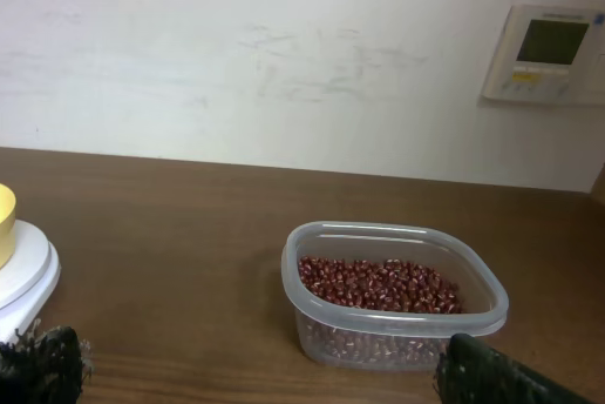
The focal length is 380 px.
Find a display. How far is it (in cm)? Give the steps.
Position in the image: (553, 39)
Endpoints: (523, 40), (580, 44)
Size in the image = √((580 − 523)² + (44 − 40)²) = 57 px
Physical size ≈ 8.0 cm
Depth = focal length × physical size ÷ size in the image = 380 × 8.0 ÷ 57 = 53.3 cm
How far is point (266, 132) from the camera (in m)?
0.603
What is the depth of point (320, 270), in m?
0.328
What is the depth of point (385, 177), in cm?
63.3
